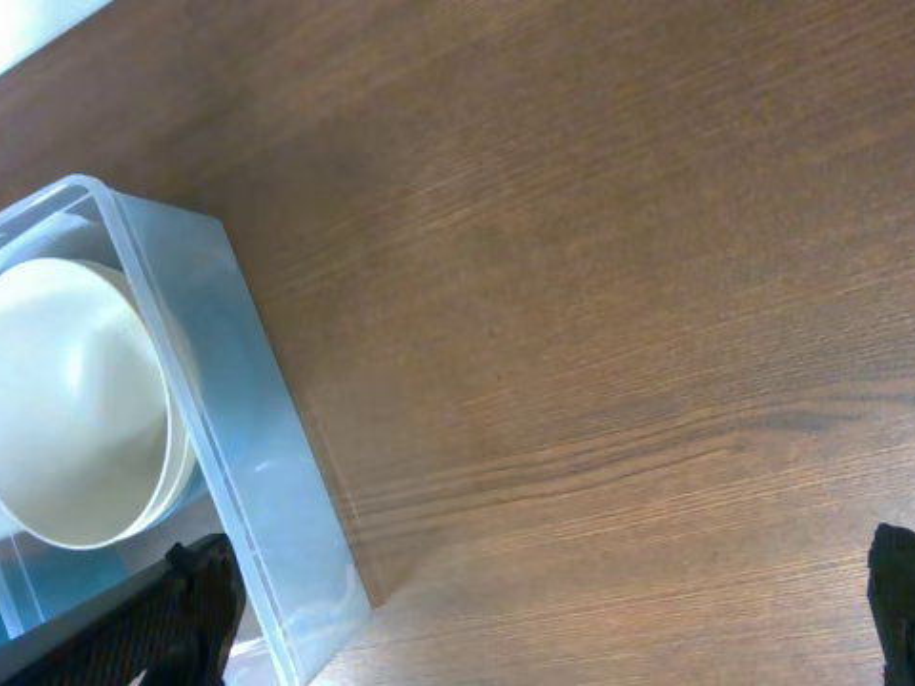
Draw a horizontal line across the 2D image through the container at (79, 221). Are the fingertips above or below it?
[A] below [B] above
A
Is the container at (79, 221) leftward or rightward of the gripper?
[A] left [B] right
A
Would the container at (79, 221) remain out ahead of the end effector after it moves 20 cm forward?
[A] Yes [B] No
A
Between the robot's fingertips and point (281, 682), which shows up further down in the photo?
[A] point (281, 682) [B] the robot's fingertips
A
